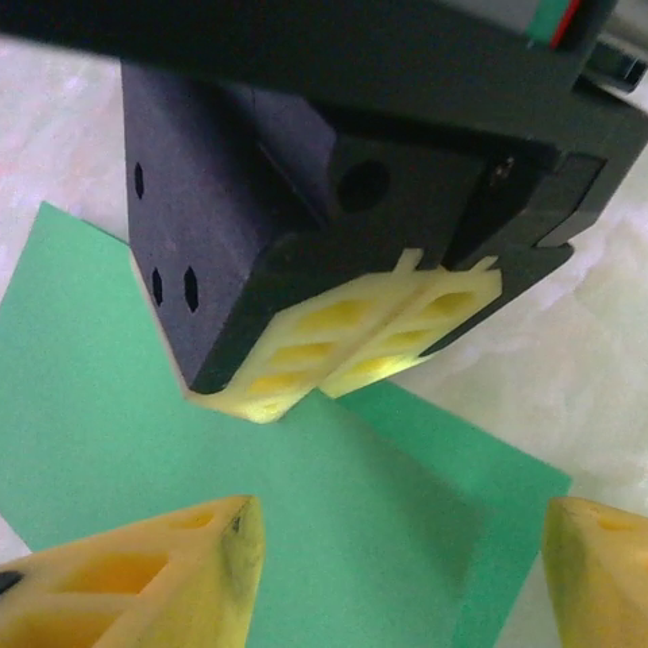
Operator: How far left or right should I steer the arm to line up with the green sheet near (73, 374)?
Robot: 11.0 cm left
Operator: What's the depth of the green sheet in this frame?
Robot: 17.5 cm
